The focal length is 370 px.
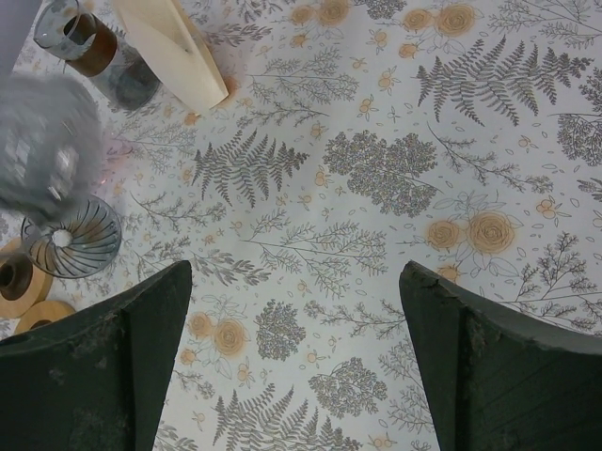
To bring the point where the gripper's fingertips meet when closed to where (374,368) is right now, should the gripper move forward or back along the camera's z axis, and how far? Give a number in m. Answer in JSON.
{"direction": "forward", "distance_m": 0.201}

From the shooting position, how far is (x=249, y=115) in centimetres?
46.5

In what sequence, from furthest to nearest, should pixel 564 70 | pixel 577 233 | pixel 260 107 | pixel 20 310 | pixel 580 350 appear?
pixel 20 310, pixel 260 107, pixel 564 70, pixel 577 233, pixel 580 350

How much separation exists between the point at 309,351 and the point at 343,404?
2.30 inches

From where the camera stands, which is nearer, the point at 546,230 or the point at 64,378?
the point at 64,378

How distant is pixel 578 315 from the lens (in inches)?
12.01

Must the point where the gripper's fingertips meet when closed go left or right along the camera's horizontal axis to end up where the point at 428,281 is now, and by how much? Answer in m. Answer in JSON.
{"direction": "right", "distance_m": 0.044}

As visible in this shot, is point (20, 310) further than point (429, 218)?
Yes

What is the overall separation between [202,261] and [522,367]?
40.5cm

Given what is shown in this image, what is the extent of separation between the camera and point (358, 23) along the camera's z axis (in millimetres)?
440

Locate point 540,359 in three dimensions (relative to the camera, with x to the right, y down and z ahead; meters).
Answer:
(0.042, 0.023, 0.064)

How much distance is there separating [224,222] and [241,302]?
0.10m

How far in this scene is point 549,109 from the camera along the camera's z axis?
347 mm

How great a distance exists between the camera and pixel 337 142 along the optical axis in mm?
415

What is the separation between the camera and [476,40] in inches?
15.20

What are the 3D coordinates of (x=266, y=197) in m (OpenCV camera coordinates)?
(-0.038, -0.034, 0.431)

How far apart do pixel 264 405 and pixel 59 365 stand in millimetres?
349

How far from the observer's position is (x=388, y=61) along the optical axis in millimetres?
416

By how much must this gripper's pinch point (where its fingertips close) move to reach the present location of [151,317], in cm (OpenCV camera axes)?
(-4.2, 1.0, -3.9)

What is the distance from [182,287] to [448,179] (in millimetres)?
304

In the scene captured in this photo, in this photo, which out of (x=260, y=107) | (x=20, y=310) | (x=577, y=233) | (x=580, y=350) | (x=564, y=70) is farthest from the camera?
(x=20, y=310)

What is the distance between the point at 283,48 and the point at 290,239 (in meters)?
0.25

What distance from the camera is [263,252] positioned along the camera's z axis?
41.7cm

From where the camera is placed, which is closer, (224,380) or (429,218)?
(429,218)

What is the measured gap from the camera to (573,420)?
0.06 meters

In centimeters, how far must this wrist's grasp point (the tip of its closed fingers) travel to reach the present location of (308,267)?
24.7

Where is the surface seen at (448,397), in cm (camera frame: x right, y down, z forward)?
(4.2, 4.9, 10.4)
